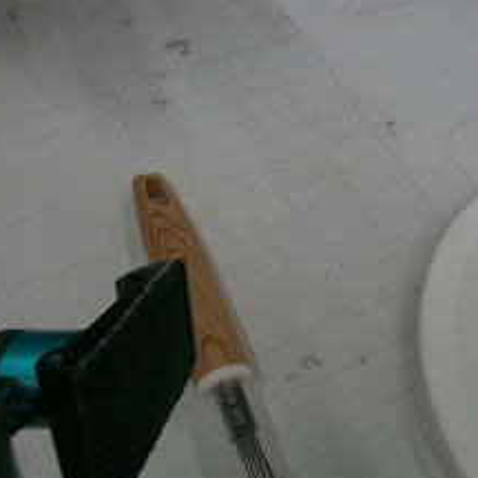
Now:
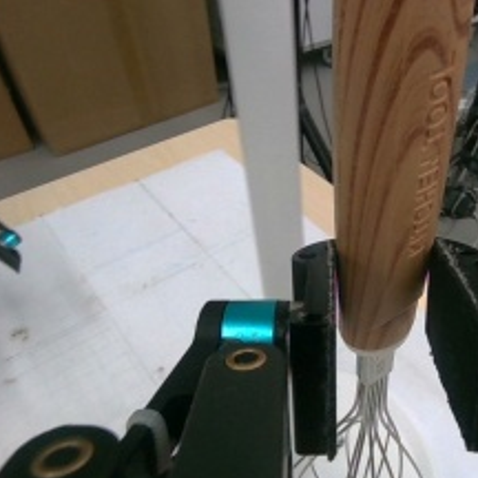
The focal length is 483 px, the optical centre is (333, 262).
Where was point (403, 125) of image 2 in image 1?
moved
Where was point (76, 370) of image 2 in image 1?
[256, 103]
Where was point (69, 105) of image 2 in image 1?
out of view
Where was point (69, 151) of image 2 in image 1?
out of view
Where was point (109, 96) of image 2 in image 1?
out of view
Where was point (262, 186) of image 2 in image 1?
out of view
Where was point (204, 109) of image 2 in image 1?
out of view
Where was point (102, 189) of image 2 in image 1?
out of view
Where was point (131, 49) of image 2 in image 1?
out of view
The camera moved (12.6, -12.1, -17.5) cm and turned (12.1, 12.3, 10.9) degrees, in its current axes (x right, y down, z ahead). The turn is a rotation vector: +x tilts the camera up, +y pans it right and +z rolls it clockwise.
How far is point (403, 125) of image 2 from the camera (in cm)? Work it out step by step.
Same point in image 1: it moved, so can't triangulate
Depth ≈ 8.0 cm
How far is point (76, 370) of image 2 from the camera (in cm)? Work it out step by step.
Same point in image 1: (256, 103)
Lens distortion: small
Corrected for the turn = (256, 103) rotated by (-12.1, -12.3, -10.9) degrees = (130, 231)
Parallax in y = 231 − 370 = -139 px
Pixels from centre = 231 − 262 = -31 px
Depth = (focal length × move down − pixels from centre × move ahead) / parallax = (483 × (-12.1) − (-31) × (-17.5)) / (-139) = (-5844.3 − 542.5) / (-139) = -6386.8 / (-139) = 45.9 cm
